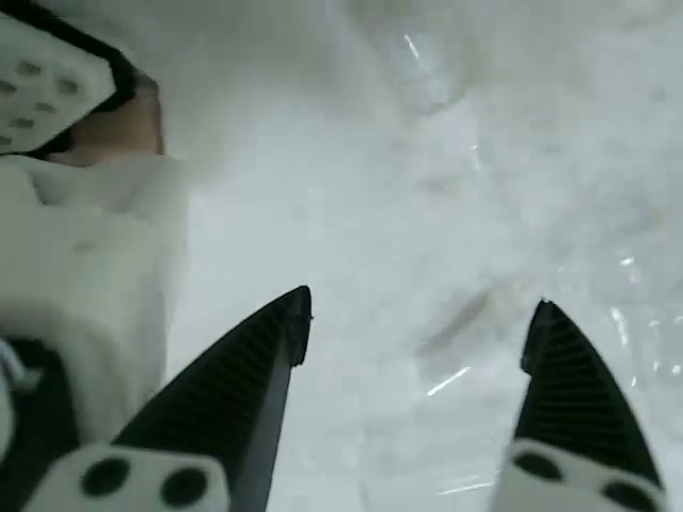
**Question:** How far does point x=280, y=345 lie from the point of view of this shot?
A) 27 mm B) 55 mm C) 13 mm D) 113 mm
**Answer:** D

**Question:** Who's closer to the camera, point x=351, y=348 or point x=186, y=130?
A) point x=351, y=348 B) point x=186, y=130
**Answer:** B

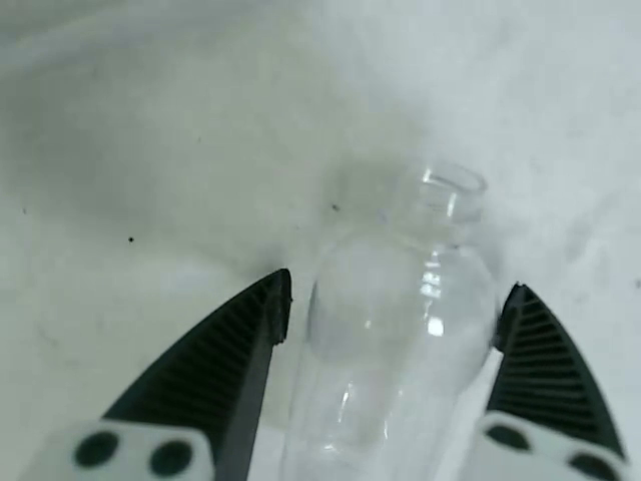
**Question:** How far does point x=92, y=127 lie from the point of view of this shot?
A) 119 mm B) 181 mm C) 418 mm D) 275 mm
**Answer:** A

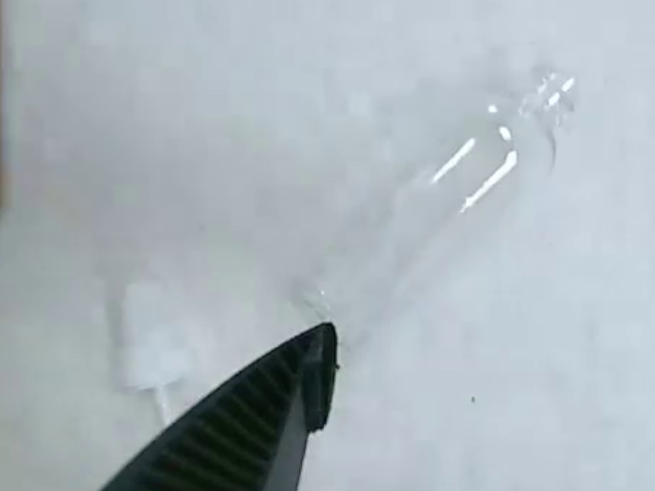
**Question:** How far does point x=652, y=90 lie from the point of view of this shot?
A) 67 mm B) 229 mm C) 124 mm D) 425 mm
**Answer:** B

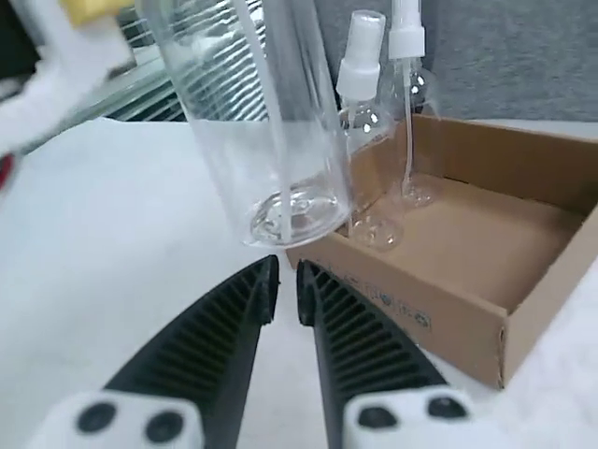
**Question:** How far does point x=209, y=304 lie from the point of view of this shot?
A) 178 mm B) 111 mm C) 43 mm D) 69 mm
**Answer:** B

